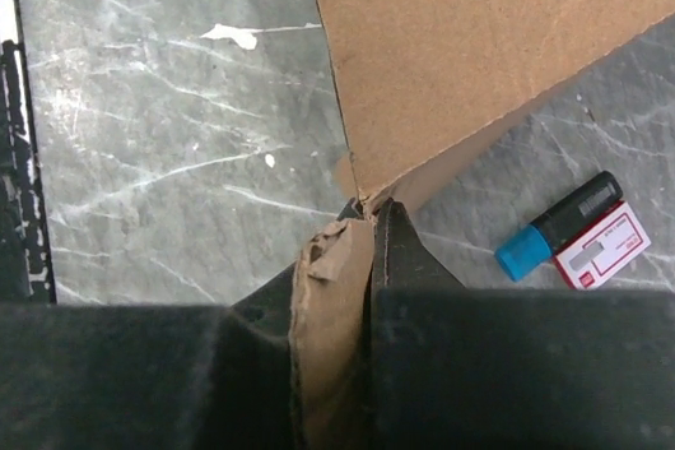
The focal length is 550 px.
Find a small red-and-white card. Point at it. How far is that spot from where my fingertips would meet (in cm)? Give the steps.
Where the fingertips would meet: pixel (378, 213), depth: about 14.9 cm
Small red-and-white card: pixel (613, 242), depth: about 39.5 cm
Ahead = object depth - fingertip depth = 39.5 - 14.9 = 24.6 cm
Right of the fingertips: about 15.9 cm
Down from the fingertips: about 5.2 cm
Total distance = sqrt(ahead^2 + right^2 + down^2) = sqrt(24.6^2 + 15.9^2 + 5.2^2) = 29.7 cm
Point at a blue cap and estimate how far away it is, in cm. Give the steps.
Position in the image: (522, 254)
Edges: (502, 268), (543, 238)
Size in the image = sqrt((543 - 502)^2 + (268 - 238)^2) = 51 px
True size: about 3.5 cm
Depth = focal length * true size / size in the image = 550 * 3.5 / 51 = 37.7 cm
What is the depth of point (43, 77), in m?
0.330
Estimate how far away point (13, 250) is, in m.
0.321
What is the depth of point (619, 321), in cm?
3.3
